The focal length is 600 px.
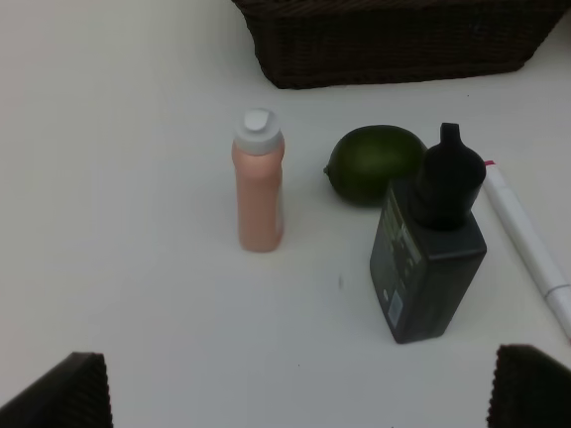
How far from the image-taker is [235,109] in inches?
20.78

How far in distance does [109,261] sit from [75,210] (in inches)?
2.19

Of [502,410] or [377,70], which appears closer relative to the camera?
[502,410]

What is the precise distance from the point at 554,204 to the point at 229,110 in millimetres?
275

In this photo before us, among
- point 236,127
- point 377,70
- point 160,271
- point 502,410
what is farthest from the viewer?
point 377,70

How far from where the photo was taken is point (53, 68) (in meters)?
0.553

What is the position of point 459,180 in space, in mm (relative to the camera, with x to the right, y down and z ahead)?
(83, -16, 291)

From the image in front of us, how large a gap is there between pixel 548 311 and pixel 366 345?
12.8 cm

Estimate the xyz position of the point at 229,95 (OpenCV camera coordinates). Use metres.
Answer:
(-0.050, -0.106, 0.539)

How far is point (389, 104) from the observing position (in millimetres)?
537

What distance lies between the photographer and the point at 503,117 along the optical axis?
20.84 inches

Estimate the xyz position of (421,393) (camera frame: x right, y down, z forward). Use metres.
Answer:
(0.084, 0.111, 0.376)

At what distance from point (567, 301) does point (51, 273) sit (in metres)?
0.350

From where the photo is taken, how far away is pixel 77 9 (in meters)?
0.610

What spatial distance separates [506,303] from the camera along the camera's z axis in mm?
417

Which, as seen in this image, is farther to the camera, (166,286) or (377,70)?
(377,70)

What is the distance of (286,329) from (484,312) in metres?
0.134

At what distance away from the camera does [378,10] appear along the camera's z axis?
0.467m

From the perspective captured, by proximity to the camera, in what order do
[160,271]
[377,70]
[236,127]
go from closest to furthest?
[236,127] < [160,271] < [377,70]

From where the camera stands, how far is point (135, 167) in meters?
0.484

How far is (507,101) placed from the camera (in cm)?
54.2

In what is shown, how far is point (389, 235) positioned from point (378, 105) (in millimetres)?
207

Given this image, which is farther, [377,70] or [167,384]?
[377,70]
